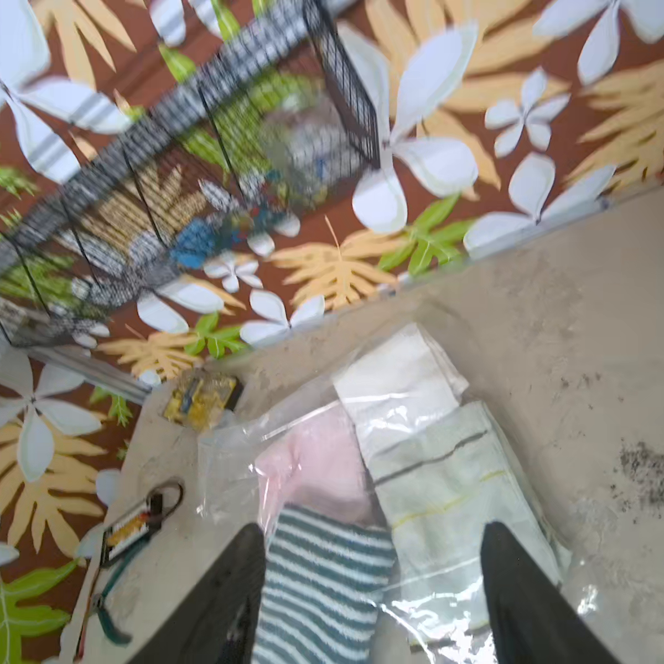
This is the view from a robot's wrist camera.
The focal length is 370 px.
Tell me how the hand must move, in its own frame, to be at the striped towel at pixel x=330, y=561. Left: 46 mm, down: 309 mm, forward: 200 mm.
